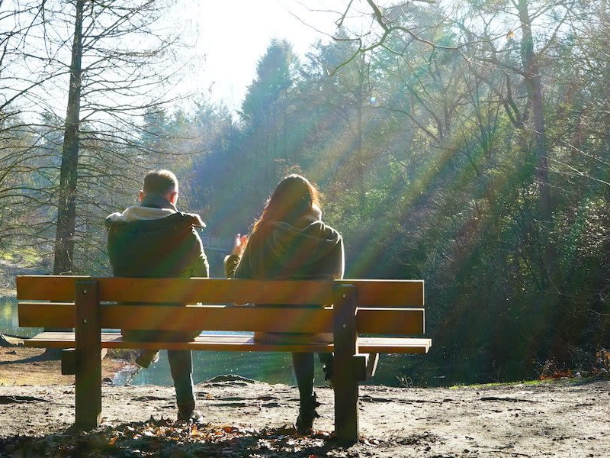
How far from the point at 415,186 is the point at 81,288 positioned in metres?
22.2

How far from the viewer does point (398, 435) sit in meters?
5.44

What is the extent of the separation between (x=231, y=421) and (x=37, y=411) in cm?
145

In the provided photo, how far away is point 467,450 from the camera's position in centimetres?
500

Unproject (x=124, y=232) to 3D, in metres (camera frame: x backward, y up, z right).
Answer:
(-5.41, -0.02, -1.14)

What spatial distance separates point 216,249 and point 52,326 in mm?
43202

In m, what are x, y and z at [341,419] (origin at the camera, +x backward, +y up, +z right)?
(-5.00, -1.10, 0.21)

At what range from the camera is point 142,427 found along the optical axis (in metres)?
5.13

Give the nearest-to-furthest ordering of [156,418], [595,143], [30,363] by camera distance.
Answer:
[156,418], [595,143], [30,363]

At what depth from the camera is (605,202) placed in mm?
14096

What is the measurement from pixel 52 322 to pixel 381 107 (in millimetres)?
26193

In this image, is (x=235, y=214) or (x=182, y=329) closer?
(x=182, y=329)

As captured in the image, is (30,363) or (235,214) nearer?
(30,363)

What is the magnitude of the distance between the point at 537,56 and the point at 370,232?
852 cm

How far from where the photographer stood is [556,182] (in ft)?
53.6

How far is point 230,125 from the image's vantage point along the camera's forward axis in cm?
5634

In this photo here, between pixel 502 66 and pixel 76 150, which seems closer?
pixel 502 66

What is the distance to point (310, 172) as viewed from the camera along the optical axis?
1580 inches

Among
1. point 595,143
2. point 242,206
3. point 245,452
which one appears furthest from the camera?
point 242,206

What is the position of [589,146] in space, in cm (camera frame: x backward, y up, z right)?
(-1515, 141, 486)

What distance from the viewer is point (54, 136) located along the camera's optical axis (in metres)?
20.4

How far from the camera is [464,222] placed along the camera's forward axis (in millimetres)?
20346

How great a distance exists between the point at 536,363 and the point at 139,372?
1051 cm
